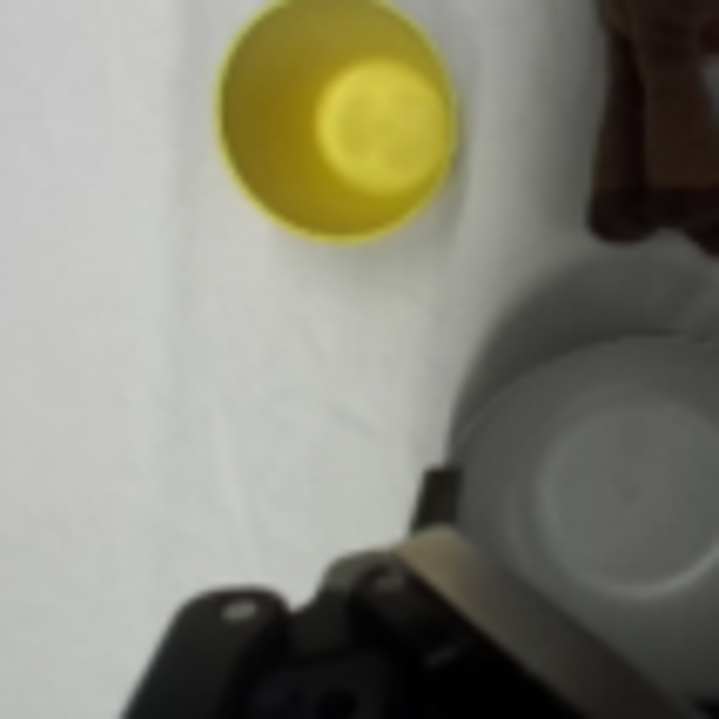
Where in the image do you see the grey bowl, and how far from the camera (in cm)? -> 668,500, 34.6 centimetres
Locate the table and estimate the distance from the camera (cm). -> 3,359, 40.4 centimetres
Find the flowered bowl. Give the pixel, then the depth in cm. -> no flowered bowl visible
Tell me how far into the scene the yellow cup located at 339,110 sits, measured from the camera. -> 34.6 centimetres
